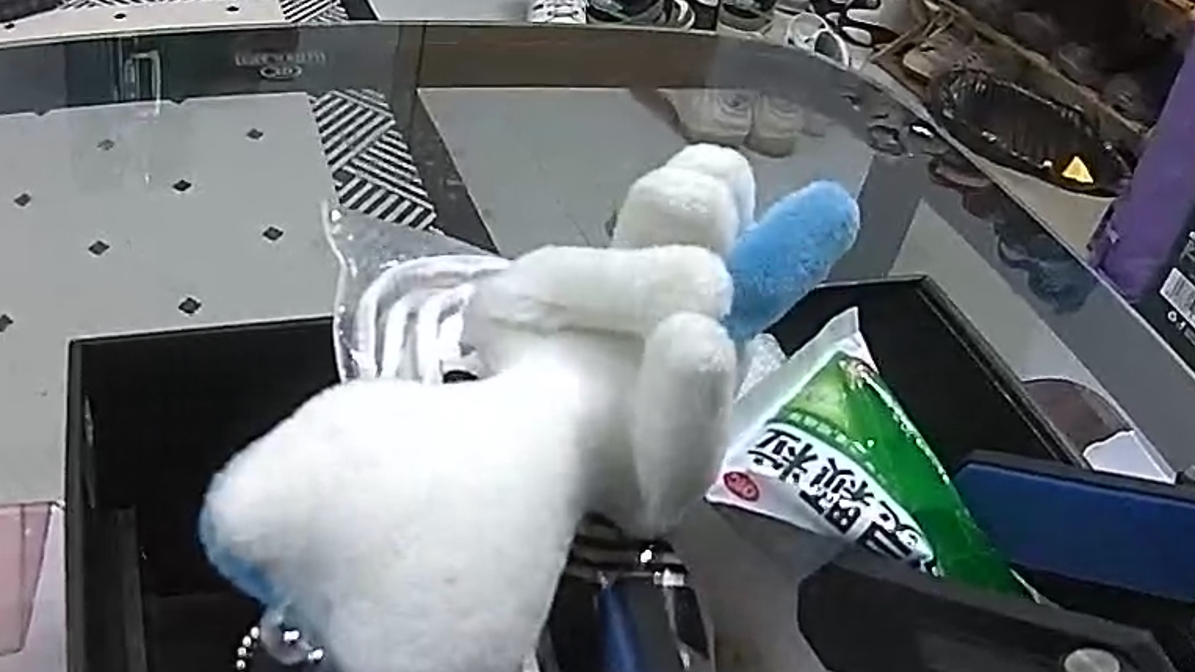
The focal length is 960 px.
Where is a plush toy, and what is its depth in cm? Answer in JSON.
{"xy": [407, 517], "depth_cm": 9.7}
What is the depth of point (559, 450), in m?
0.11
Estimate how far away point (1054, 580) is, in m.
0.14
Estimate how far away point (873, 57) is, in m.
1.73
